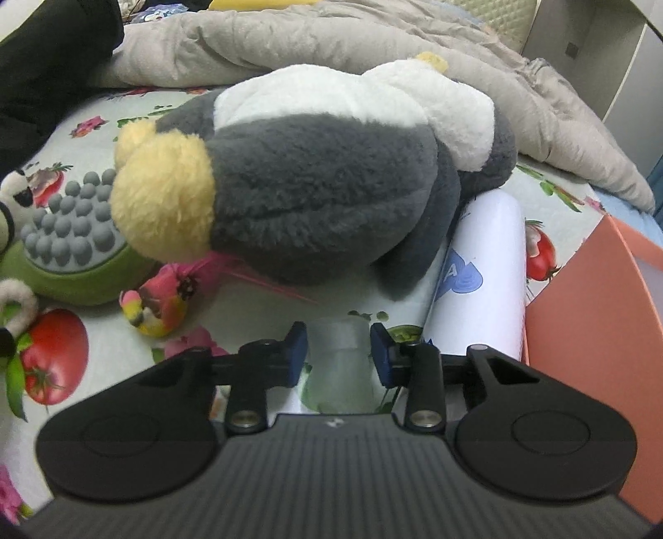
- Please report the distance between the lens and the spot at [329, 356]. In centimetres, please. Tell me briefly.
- The range from the camera to the spot at [329, 356] is 15.6 cm.
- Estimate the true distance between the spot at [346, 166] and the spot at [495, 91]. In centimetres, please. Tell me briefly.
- The spot at [346, 166] and the spot at [495, 91] sit about 37.2 cm from each other.
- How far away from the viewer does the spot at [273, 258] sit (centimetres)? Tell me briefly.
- The spot at [273, 258] is at a depth of 11.0 cm.
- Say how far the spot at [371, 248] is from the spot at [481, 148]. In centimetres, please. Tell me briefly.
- A string stretched from the spot at [371, 248] to the spot at [481, 148] would measure 12.8 cm.
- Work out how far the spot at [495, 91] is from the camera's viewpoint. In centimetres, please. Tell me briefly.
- The spot at [495, 91] sits 34.3 cm from the camera.
